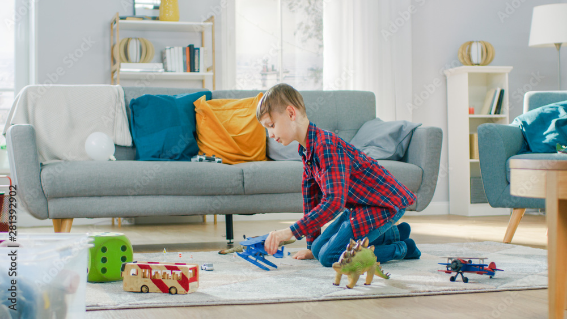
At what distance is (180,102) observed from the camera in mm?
2721

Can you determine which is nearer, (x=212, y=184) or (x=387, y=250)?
(x=387, y=250)

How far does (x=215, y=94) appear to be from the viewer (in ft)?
9.54

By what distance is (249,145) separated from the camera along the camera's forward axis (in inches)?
105

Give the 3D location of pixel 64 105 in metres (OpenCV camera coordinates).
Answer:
(-1.11, -0.27, 2.56)

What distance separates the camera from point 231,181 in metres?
2.26

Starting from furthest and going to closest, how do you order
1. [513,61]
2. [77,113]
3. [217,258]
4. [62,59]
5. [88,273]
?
[513,61], [62,59], [77,113], [217,258], [88,273]

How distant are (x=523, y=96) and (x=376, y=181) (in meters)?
3.25

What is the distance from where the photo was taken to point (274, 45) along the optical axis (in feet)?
13.5

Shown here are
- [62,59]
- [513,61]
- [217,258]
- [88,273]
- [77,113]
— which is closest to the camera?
[88,273]

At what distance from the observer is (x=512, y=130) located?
99.4 inches

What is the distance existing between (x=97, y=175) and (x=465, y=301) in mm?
1545

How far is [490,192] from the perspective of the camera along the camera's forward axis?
2.40 metres

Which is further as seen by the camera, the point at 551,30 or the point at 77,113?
the point at 551,30

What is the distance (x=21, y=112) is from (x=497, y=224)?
9.53 feet

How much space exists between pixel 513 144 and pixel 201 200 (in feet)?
5.06

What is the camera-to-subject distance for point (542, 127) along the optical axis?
2.58 metres

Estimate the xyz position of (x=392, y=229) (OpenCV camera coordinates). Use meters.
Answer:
(0.40, 0.26, 1.85)

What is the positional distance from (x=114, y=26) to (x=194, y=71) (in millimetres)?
672

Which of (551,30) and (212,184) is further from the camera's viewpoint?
(551,30)

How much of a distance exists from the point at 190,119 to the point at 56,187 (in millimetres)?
819

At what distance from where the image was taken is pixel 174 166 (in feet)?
7.35

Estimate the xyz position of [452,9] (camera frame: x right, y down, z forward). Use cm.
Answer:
(145, -129, 431)
